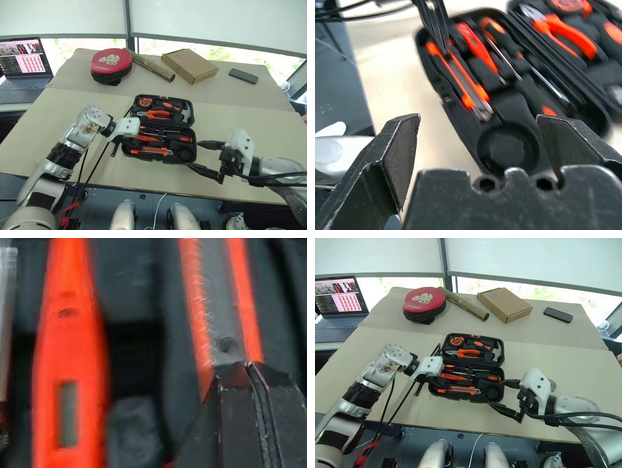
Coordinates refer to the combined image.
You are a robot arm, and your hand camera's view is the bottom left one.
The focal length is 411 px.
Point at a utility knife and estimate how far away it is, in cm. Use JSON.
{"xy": [203, 242], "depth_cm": 11.3}
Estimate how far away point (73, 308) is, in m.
0.11
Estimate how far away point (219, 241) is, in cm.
11.4
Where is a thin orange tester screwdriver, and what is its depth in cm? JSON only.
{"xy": [65, 366], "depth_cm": 10.4}
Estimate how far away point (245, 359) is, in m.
0.11
